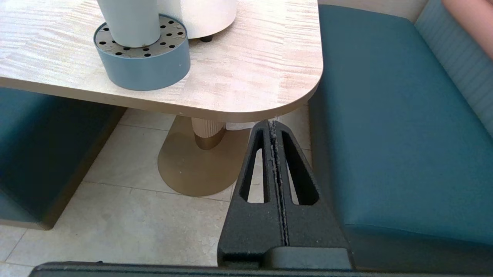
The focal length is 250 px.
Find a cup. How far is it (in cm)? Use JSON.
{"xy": [128, 20], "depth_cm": 29.0}
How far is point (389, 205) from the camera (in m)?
0.604
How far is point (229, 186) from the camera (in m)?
1.061
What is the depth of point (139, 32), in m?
0.305
